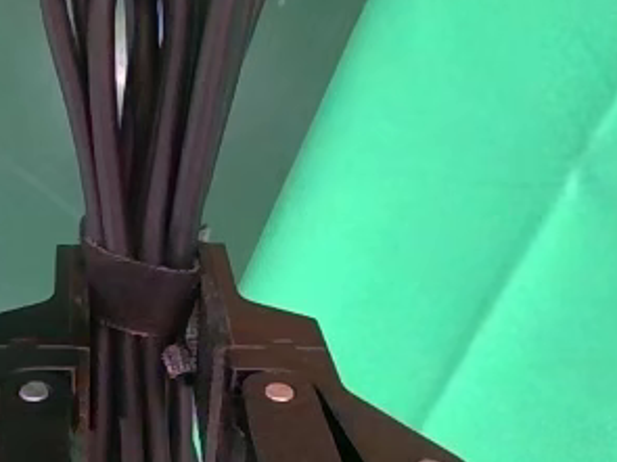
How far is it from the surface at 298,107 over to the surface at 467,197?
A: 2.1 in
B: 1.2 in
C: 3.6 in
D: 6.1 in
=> C
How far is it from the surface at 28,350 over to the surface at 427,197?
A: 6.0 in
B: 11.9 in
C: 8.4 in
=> B
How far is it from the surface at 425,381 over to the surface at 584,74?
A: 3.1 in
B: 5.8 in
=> B
